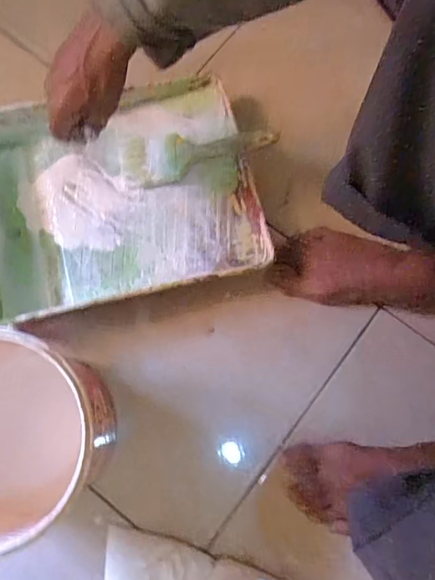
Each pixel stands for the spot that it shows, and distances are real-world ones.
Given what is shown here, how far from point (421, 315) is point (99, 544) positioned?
474mm

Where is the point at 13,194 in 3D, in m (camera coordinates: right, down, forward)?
(-0.276, -0.129, 0.628)

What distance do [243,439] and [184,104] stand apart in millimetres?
441

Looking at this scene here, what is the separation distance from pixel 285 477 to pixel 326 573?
118mm

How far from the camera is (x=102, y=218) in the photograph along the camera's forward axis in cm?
60.8

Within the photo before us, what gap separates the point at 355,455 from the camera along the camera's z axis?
22.64 inches

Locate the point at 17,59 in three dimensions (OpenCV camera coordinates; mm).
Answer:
(-305, -352, 706)

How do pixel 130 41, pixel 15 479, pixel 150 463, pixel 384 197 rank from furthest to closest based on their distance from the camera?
pixel 150 463 > pixel 15 479 > pixel 384 197 > pixel 130 41

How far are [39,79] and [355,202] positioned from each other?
0.56 m

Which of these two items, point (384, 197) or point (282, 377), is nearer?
point (384, 197)

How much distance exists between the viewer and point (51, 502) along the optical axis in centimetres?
53.2

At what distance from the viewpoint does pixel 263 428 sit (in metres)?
0.60

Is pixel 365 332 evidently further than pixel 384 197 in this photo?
Yes

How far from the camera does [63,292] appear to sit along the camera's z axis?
585mm

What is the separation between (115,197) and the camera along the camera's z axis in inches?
24.28

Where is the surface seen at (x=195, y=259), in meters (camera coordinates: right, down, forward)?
(-0.028, -0.038, 0.591)

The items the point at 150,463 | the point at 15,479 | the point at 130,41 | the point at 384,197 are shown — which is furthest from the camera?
the point at 150,463

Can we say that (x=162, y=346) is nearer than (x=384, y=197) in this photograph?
No

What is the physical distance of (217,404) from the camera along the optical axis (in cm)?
60.1

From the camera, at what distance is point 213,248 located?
23.42 inches

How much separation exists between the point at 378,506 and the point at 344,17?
53.4 centimetres

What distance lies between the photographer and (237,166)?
24.02 inches

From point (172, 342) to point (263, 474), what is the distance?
19.3cm
